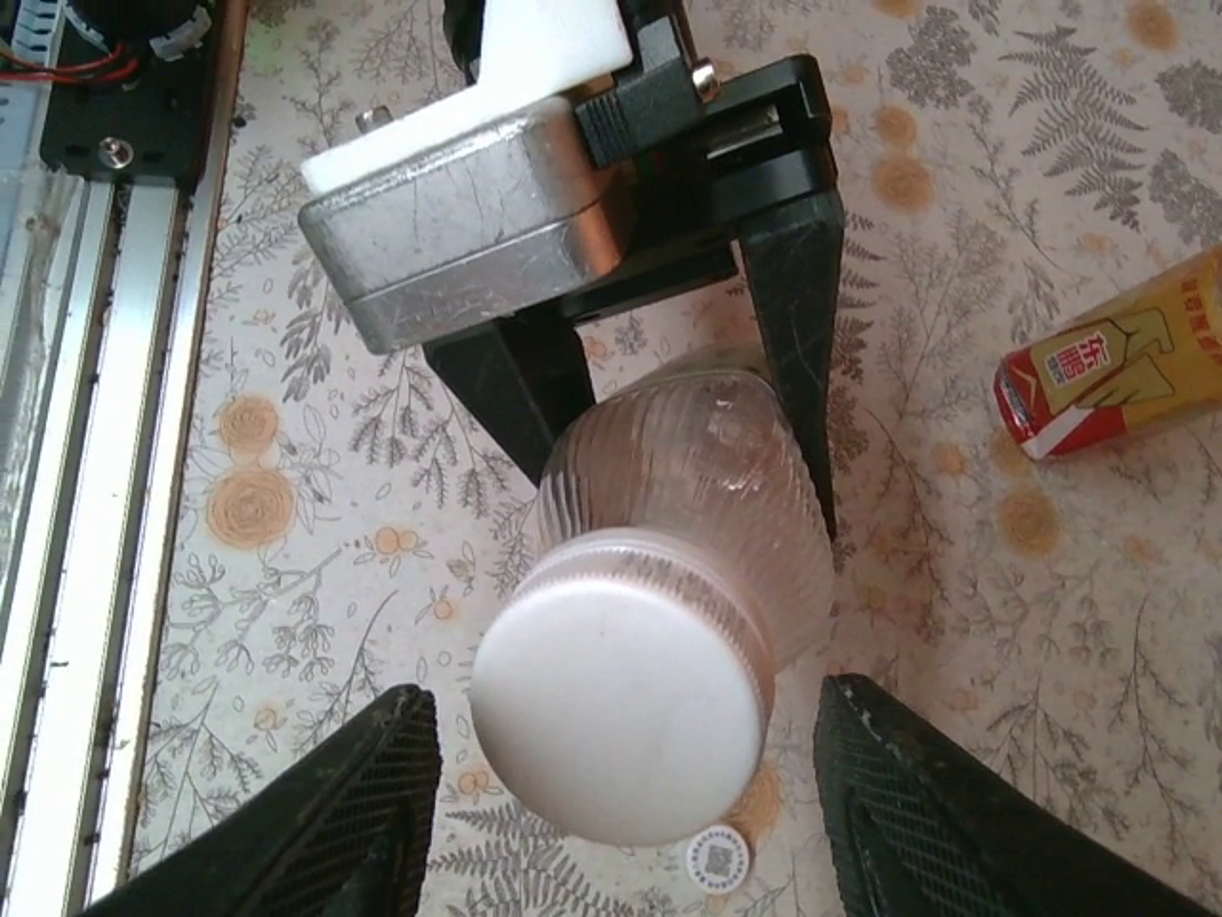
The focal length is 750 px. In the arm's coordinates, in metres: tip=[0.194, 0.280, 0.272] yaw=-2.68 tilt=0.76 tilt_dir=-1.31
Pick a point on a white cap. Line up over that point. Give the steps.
White cap: at (621, 707)
Going straight down, the gripper lands at: (629, 714)
Gap right in the picture ≈ -0.002 m
Gap up in the picture ≈ 0.001 m
Picture right, in the arm's axes = (cos(yaw), sin(yaw)) = (cos(-2.68), sin(-2.68)) = (-0.895, -0.445)
Picture up, in the arm's axes = (-sin(yaw), cos(yaw)) = (0.445, -0.895)
Move = gap right × picture right + gap up × picture up = -0.002 × (-0.895, -0.445) + 0.001 × (0.445, -0.895) = (0.002, 0.000) m
Goal = tip + move = (0.194, 0.280) + (0.002, 0.000) = (0.196, 0.280) m
Length of the move = √(0.002² + 0.000²) = 0.002 m
Lined up to begin with (within 0.02 m)? 0.002 < 0.02, so yes
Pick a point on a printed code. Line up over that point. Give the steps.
Printed code: at (716, 860)
Going straight down, the gripper lands at: (629, 714)
Gap right in the picture ≈ 0.088 m
Gap up in the picture ≈ -0.075 m
Picture right, in the arm's axes = (cos(yaw), sin(yaw)) = (cos(-2.68), sin(-2.68)) = (-0.895, -0.445)
Picture up, in the arm's axes = (-sin(yaw), cos(yaw)) = (0.445, -0.895)
Move = gap right × picture right + gap up × picture up = 0.088 × (-0.895, -0.445) + (-0.075) × (0.445, -0.895) = (-0.112, 0.028) m
Goal = tip + move = (0.194, 0.280) + (-0.112, 0.028) = (0.082, 0.308) m
Length of the move = √((-0.112)² + 0.028²) = 0.115 m
Lined up to begin with (within 0.02 m)? 0.115 ≥ 0.02, so no
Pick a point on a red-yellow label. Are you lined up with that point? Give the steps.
Red-yellow label: at (1127, 363)
Going straight down, the gripper lands at: (629, 714)
Gap right in the picture ≈ 0.264 m
Gap up in the picture ≈ 0.137 m
Picture right, in the arm's axes = (cos(yaw), sin(yaw)) = (cos(-2.68), sin(-2.68)) = (-0.895, -0.445)
Picture up, in the arm's axes = (-sin(yaw), cos(yaw)) = (0.445, -0.895)
Move = gap right × picture right + gap up × picture up = 0.264 × (-0.895, -0.445) + 0.137 × (0.445, -0.895) = (-0.175, -0.240) m
Goal = tip + move = (0.194, 0.280) + (-0.175, -0.240) = (0.019, 0.040) m
Length of the move = √((-0.175)² + (-0.240)²) = 0.297 m
Lined up (within 0.02 m)? 0.297 ≥ 0.02, so no
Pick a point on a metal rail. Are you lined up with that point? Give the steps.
Metal rail: at (77, 478)
Going straight down, the gripper lands at: (629, 714)
Gap right in the picture ≈ -0.205 m
Gap up in the picture ≈ 0.094 m
Picture right, in the arm's axes = (cos(yaw), sin(yaw)) = (cos(-2.68), sin(-2.68)) = (-0.895, -0.445)
Picture up, in the arm's axes = (-sin(yaw), cos(yaw)) = (0.445, -0.895)
Move = gap right × picture right + gap up × picture up = -0.205 × (-0.895, -0.445) + 0.094 × (0.445, -0.895) = (0.225, 0.007) m
Goal = tip + move = (0.194, 0.280) + (0.225, 0.007) = (0.419, 0.287) m
Length of the move = √(0.225² + 0.007²) = 0.225 m
Lined up (within 0.02 m)? 0.225 ≥ 0.02, so no
